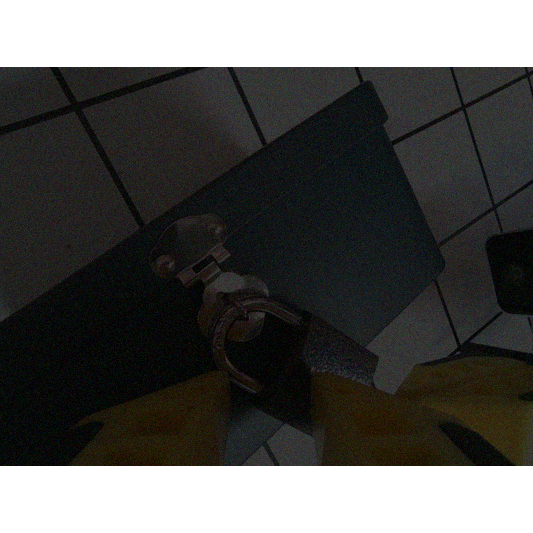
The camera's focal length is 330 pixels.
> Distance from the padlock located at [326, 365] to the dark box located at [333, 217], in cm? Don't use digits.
Five centimetres
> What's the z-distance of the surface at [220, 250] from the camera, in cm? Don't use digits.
Nine centimetres
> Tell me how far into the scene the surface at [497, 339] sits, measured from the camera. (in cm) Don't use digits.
Thirty-three centimetres
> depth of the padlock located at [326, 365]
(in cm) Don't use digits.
Nine centimetres
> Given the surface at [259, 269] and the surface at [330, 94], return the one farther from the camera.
The surface at [330, 94]
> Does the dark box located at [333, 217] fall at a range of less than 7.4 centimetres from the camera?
No
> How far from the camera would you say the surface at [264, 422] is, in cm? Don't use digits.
Ten centimetres
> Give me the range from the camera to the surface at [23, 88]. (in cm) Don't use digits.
Eighteen centimetres
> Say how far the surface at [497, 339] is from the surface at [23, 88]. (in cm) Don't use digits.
Forty-three centimetres
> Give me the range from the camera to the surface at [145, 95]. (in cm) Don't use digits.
Twenty centimetres
